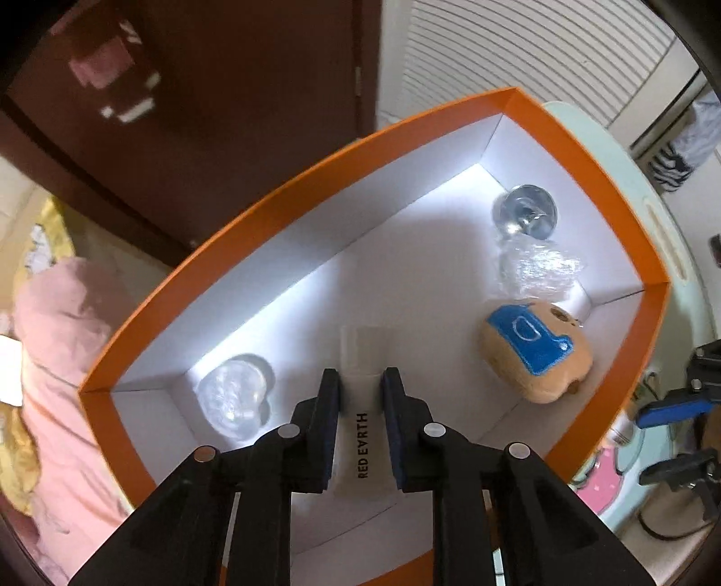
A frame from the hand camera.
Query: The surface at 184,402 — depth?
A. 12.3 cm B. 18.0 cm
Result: A.
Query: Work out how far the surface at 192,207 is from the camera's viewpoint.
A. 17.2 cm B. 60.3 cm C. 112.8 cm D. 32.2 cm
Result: B.
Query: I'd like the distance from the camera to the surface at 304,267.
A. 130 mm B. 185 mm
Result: A.
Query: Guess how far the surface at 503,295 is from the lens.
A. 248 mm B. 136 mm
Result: B.
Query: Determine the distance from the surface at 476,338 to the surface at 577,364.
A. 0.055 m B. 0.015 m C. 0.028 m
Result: A.
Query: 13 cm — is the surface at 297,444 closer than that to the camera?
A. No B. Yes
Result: B.
